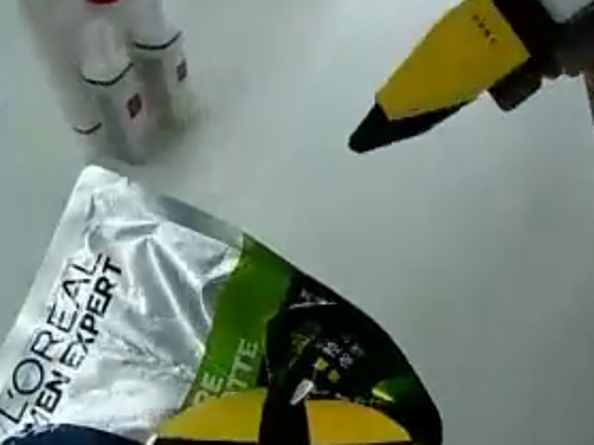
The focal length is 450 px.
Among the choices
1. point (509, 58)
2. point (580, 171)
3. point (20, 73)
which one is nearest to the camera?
point (509, 58)

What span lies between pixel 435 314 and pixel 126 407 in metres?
0.197

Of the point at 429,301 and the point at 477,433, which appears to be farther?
the point at 429,301

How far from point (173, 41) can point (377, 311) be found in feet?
0.747

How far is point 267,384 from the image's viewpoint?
112 millimetres

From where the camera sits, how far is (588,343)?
0.238 metres

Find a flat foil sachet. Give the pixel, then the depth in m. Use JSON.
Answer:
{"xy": [150, 339], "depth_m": 0.117}

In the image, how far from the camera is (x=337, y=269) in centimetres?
27.6

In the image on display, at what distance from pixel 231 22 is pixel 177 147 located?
0.648 feet

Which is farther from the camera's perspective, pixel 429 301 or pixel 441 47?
pixel 429 301

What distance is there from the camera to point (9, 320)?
25.1cm

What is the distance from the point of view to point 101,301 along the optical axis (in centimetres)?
12.1

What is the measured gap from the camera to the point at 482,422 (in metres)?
0.217

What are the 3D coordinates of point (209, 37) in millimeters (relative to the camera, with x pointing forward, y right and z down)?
(435, -90, -192)

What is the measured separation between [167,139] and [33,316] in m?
0.247

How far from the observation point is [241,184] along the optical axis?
1.042 feet

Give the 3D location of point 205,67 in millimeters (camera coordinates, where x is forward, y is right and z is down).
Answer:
(403, -86, -147)

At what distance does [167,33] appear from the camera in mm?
286
